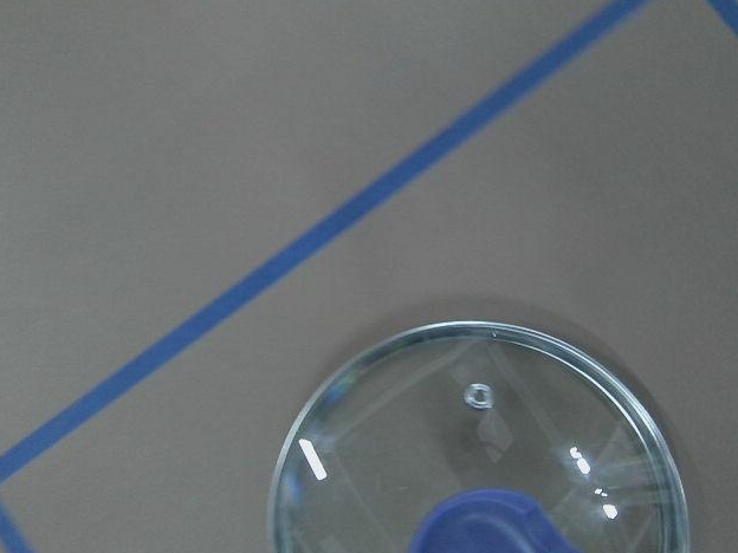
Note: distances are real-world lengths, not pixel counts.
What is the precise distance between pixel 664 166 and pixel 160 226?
0.778 feet

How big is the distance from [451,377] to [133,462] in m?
0.153

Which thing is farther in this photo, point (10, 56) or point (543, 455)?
point (10, 56)

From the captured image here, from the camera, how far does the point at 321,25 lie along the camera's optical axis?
26.3 cm

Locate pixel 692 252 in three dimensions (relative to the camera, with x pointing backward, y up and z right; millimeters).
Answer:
(-249, 11, 148)

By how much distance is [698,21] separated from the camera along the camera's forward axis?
25.5 centimetres

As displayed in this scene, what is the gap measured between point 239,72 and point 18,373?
178mm

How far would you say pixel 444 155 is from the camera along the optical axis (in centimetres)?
25.7

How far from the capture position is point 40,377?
260 mm

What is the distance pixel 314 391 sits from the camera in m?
0.254

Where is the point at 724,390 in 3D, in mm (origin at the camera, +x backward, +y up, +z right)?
(-246, -52, 160)

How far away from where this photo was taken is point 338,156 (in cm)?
26.0

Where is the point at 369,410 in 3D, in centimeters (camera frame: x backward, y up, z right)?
(-25.1, -6.2, 0.0)

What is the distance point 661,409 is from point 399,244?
14.1cm

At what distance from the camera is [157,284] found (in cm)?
26.0

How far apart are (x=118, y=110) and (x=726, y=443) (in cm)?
32.2

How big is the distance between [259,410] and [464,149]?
0.508 feet

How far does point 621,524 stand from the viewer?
244mm

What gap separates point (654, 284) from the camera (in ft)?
0.818
